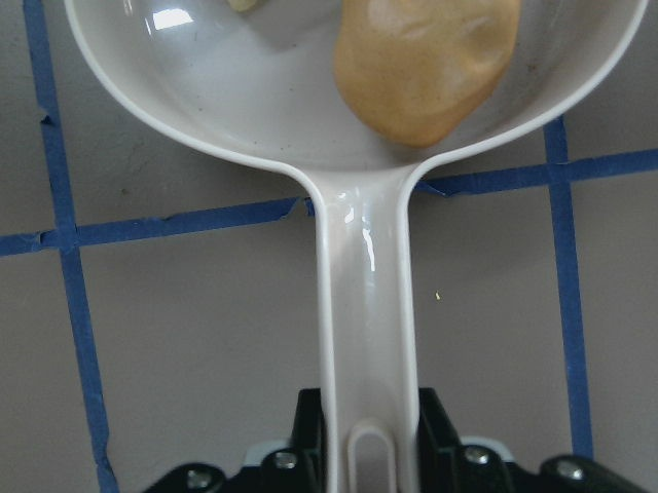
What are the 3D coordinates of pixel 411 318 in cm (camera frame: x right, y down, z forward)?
(2.3, 2.0, 13.5)

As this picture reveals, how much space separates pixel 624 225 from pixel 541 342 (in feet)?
0.226

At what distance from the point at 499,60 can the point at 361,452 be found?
0.137 m

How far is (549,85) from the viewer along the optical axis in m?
0.182

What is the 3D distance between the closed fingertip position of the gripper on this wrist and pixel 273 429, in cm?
9.5

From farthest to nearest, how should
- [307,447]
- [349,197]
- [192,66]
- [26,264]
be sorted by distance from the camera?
[26,264]
[192,66]
[349,197]
[307,447]

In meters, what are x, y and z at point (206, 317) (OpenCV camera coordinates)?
(-0.062, 0.035, 0.236)

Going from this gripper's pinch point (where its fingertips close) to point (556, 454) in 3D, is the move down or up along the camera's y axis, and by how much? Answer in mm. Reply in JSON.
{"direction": "down", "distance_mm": 48}

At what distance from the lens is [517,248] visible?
0.756ft

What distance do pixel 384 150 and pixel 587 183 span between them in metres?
0.103

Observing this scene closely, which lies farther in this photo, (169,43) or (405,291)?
(169,43)

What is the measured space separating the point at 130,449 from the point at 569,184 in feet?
0.830

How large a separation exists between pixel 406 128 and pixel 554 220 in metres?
0.097

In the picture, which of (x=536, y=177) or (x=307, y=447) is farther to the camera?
(x=536, y=177)

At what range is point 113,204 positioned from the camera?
0.233 metres

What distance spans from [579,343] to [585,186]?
3.01 inches

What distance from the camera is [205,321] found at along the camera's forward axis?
9.29 inches

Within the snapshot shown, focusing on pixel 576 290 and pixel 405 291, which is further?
pixel 576 290

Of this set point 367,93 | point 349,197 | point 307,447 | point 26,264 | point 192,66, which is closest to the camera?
point 307,447

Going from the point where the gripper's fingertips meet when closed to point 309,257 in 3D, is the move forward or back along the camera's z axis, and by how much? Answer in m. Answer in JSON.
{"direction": "forward", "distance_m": 0.072}

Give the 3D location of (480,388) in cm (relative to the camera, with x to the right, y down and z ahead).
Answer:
(7.4, 7.0, 23.6)

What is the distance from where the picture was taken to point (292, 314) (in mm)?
235

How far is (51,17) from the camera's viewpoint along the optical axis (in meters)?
0.228

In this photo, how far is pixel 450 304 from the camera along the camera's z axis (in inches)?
9.17

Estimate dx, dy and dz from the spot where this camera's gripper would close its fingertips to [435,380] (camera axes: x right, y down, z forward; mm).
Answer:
(40, 9, 76)

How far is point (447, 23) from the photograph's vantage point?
0.161 meters

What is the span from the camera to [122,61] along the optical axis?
190mm
